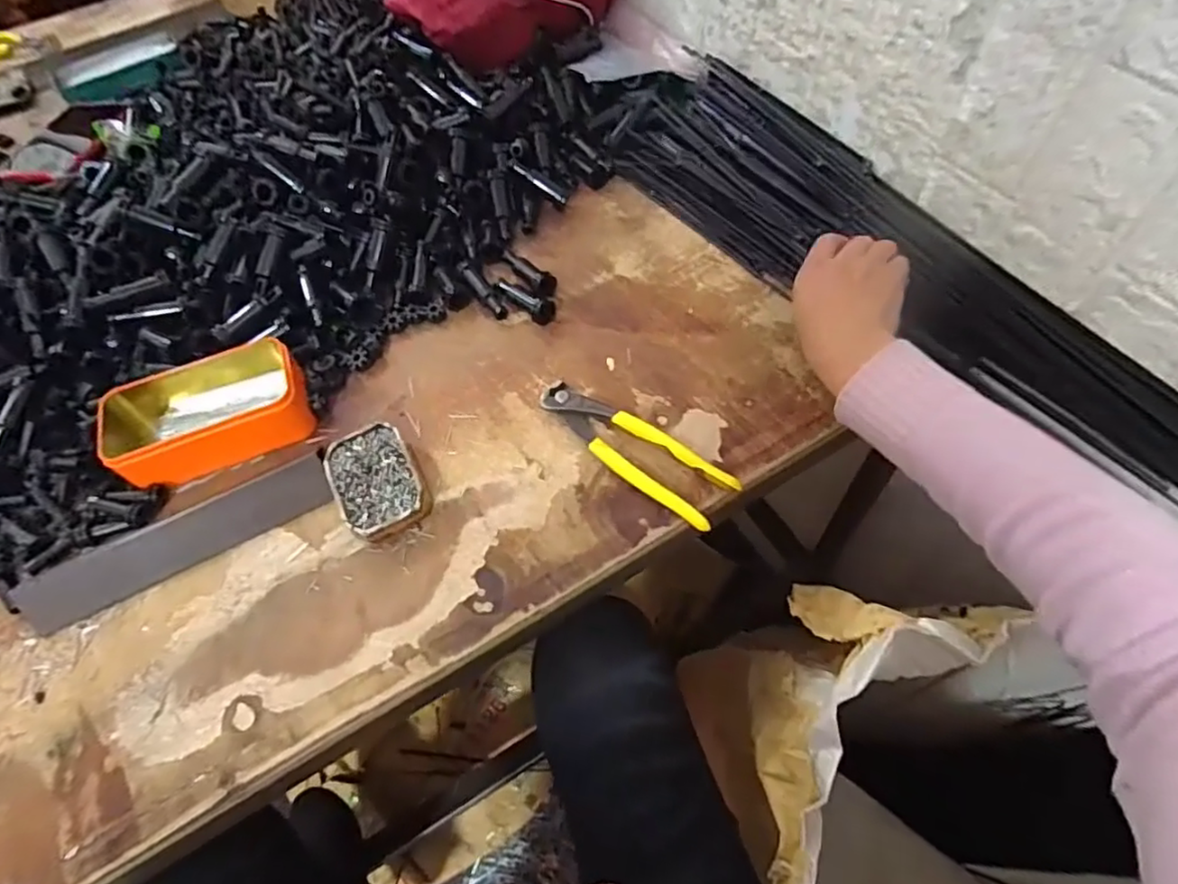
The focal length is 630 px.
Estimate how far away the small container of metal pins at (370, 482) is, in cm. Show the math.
Edges: (355, 432), (397, 530)
Real size across the view ~ 8.1 cm
Size in pixels = sqrt((397 - 355)**2 + (530 - 432)**2) = 107 px
Distance = focal length * real size / size in pixels = 630 * 8.1 / 107 = 47.7 cm
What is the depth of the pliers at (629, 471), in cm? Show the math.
Edges: (540, 405), (707, 519)
Real size across the view ~ 15.4 cm
Size in pixels = sqrt((707 - 540)**2 + (519 - 405)**2) = 202 px
Distance = focal length * real size / size in pixels = 630 * 15.4 / 202 = 48.0 cm
